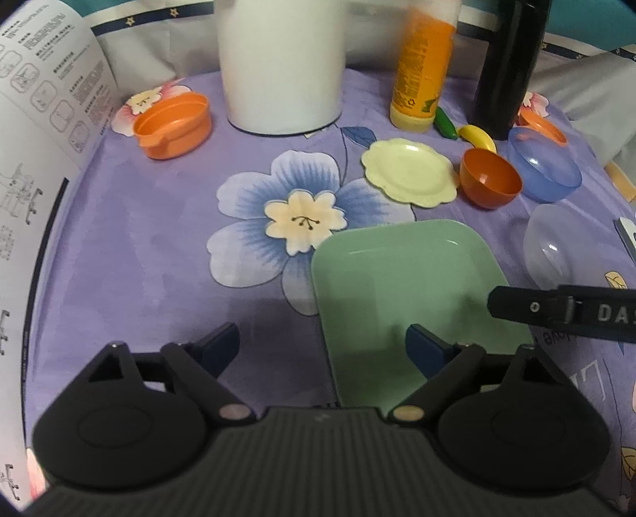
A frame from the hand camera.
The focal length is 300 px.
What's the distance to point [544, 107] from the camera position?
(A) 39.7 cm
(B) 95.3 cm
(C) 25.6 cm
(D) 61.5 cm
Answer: A
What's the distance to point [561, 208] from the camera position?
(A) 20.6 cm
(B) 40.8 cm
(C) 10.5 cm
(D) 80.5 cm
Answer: A
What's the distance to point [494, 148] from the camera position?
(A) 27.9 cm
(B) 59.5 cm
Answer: A
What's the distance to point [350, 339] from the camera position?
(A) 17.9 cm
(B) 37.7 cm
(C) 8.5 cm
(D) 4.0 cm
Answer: A
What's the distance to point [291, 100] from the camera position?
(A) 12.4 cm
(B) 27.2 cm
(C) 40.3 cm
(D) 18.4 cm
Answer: B
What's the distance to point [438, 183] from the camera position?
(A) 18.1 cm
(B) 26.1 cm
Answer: B
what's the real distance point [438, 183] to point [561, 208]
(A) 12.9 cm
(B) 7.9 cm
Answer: A
